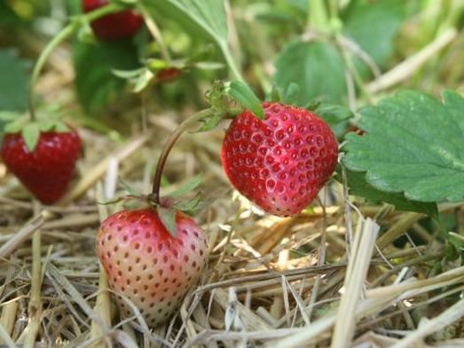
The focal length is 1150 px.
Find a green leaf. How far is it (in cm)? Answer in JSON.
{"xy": [438, 147], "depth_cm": 34.5}
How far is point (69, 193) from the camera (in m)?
0.421
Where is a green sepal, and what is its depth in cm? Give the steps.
Location: (245, 98)
Edges: (227, 83), (263, 114)
Apparent span = sqrt((263 - 227)^2 + (114 - 83)^2) = 48 px
Physical span ≈ 1.4 cm
Depth = focal length * physical span / apparent span = 1150 * 1.4 / 48 = 33.5 cm
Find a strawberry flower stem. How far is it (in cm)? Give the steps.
Location: (169, 147)
Edges: (148, 198), (206, 108)
Apparent span = sqrt((206 - 148)^2 + (198 - 108)^2) = 107 px
Physical span ≈ 3.1 cm
Depth = focal length * physical span / apparent span = 1150 * 3.1 / 107 = 33.3 cm
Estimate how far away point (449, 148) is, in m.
0.345
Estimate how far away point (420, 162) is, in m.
0.340
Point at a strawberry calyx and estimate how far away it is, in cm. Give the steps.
Location: (163, 201)
Edges: (106, 203), (199, 201)
Apparent span = sqrt((199 - 106)^2 + (203 - 201)^2) = 93 px
Physical span ≈ 2.7 cm
Depth = focal length * physical span / apparent span = 1150 * 2.7 / 93 = 33.4 cm
